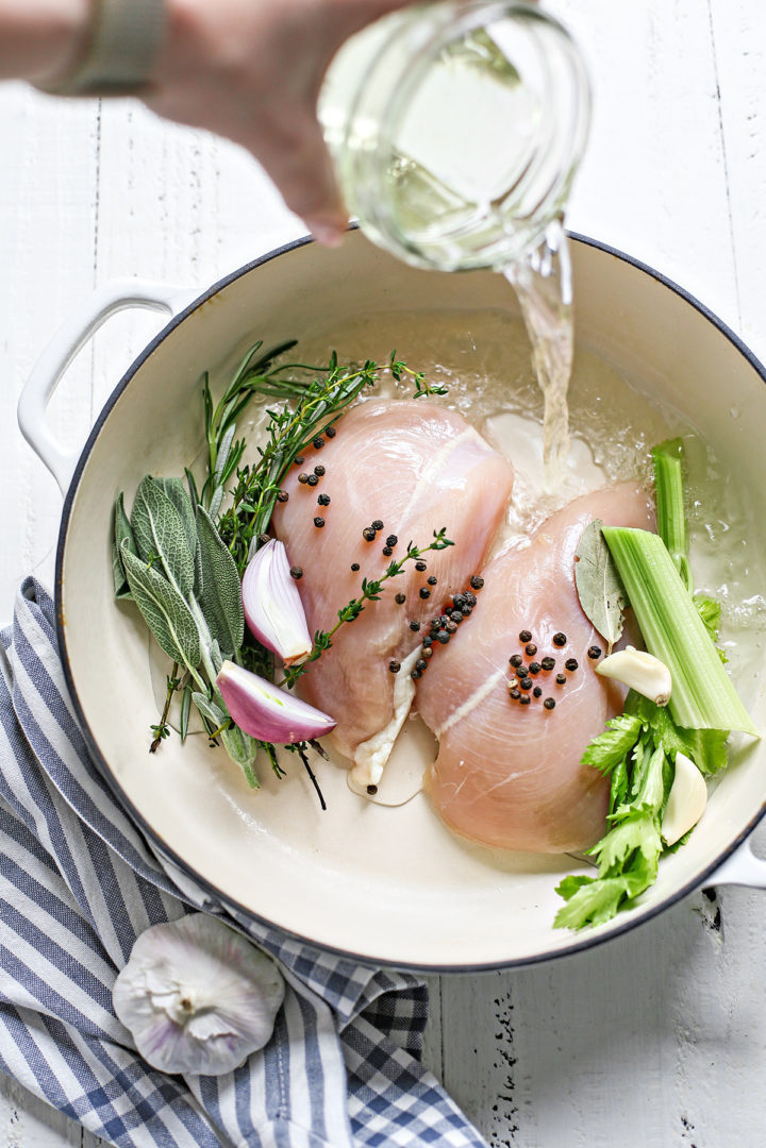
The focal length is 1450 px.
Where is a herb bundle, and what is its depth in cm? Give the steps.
Location: (219, 537)
Edges: (154, 747), (292, 341)
Apparent size = √((292 − 154)² + (747 − 341)²) = 429 px
True size ≈ 17.9 cm
Distance = focal length × true size ÷ apparent size = 1450 × 17.9 ÷ 429 = 60.5 cm
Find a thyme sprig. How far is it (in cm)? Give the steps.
Location: (360, 602)
Edges: (282, 682), (445, 526)
Apparent size = √((445 − 282)² + (682 − 526)²) = 226 px
True size ≈ 9.1 cm
Distance = focal length × true size ÷ apparent size = 1450 × 9.1 ÷ 226 = 58.4 cm
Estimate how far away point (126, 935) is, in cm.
60.5
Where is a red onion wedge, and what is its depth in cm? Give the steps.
Location: (275, 604)
Edges: (261, 546), (290, 664)
Apparent size = √((290 − 261)² + (664 − 546)²) = 122 px
True size ≈ 5.0 cm
Distance = focal length × true size ÷ apparent size = 1450 × 5.0 ÷ 122 = 59.4 cm
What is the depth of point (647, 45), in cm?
67.4
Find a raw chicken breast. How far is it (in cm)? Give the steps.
Location: (411, 506)
Edges: (356, 778), (421, 403)
Apparent size = √((421 − 356)² + (778 − 403)²) = 381 px
True size ≈ 16.0 cm
Distance = focal length × true size ÷ apparent size = 1450 × 16.0 ÷ 381 = 60.9 cm
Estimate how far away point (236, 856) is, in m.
0.61
